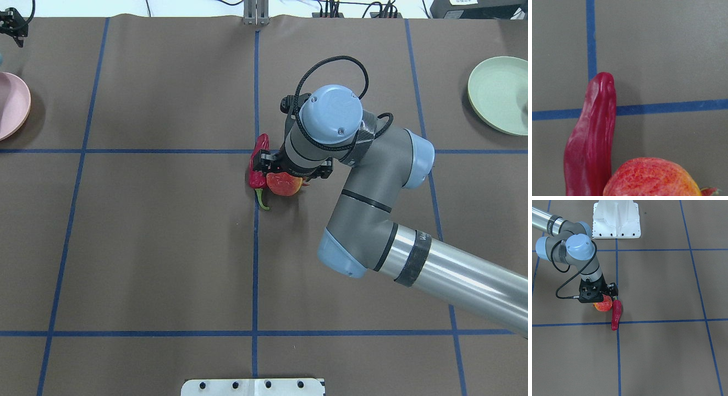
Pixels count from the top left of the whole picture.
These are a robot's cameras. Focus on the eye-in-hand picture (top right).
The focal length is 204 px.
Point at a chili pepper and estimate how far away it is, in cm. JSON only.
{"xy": [591, 145], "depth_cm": 17.8}
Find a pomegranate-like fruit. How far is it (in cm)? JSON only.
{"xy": [651, 186], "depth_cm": 13.5}
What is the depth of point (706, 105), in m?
0.197
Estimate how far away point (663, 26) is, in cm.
21.3
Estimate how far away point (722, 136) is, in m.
0.192
